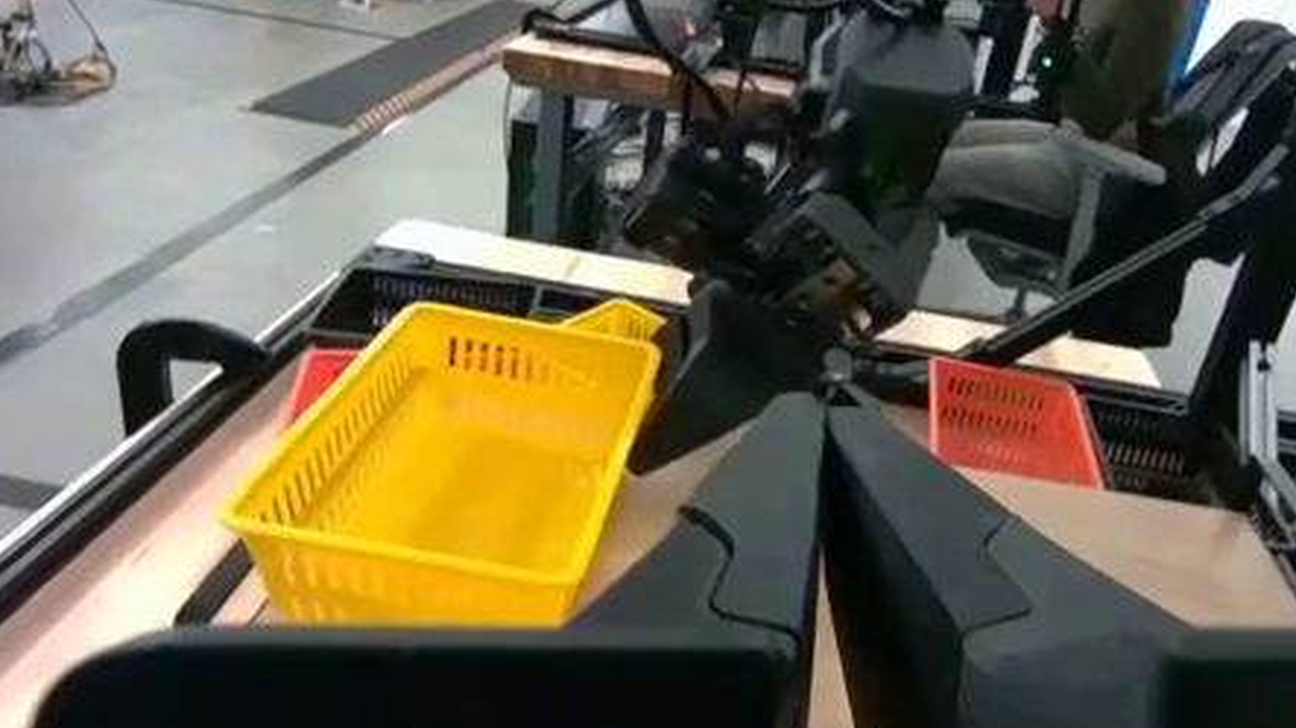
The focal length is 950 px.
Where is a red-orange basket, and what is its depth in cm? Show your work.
Pixel: (1010, 425)
Opposite edges: (932, 409), (1091, 434)
Size in the image = sqrt((1091 - 932)^2 + (434 - 409)^2) = 161 px
True size ≈ 12.0 cm
Depth = focal length * true size / size in the image = 950 * 12.0 / 161 = 70.8 cm
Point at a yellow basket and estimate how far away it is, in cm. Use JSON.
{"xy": [419, 516], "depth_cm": 36.5}
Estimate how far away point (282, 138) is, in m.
3.536
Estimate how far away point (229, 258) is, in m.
2.693
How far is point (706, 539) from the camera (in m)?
0.071
